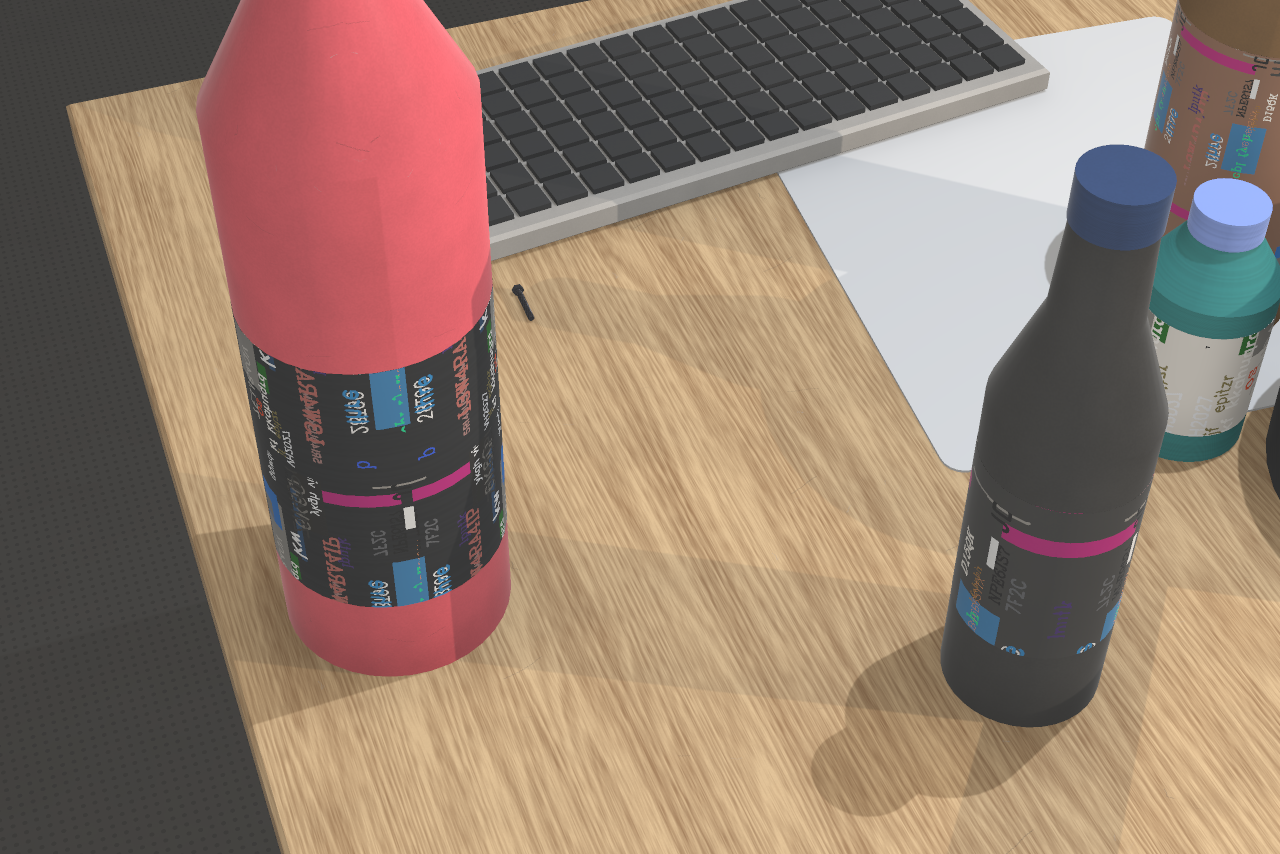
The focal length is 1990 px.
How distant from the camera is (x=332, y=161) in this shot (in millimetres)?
587

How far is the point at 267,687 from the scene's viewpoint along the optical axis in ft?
2.450

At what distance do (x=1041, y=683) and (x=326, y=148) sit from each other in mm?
322

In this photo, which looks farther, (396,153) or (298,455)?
(298,455)

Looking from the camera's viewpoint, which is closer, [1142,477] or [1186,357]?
[1142,477]

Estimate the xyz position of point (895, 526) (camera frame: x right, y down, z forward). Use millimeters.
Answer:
(103, 40, 807)

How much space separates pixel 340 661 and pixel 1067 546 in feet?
0.898

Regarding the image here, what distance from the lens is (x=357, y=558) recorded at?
2.311 feet

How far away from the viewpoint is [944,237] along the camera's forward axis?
938 mm

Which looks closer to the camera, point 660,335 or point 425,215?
point 425,215

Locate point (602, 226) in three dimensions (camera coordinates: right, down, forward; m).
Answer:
(-0.018, -0.095, 0.941)

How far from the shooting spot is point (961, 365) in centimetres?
87.4

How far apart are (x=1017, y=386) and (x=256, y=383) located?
0.252 meters

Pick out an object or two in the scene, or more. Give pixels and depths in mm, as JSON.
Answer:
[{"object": "bolt", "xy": [523, 301], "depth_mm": 900}]

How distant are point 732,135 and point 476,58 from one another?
161 millimetres

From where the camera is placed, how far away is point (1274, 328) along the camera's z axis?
0.893 m

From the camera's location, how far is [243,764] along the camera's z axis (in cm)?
157.9

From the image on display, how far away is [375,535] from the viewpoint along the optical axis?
0.696 m
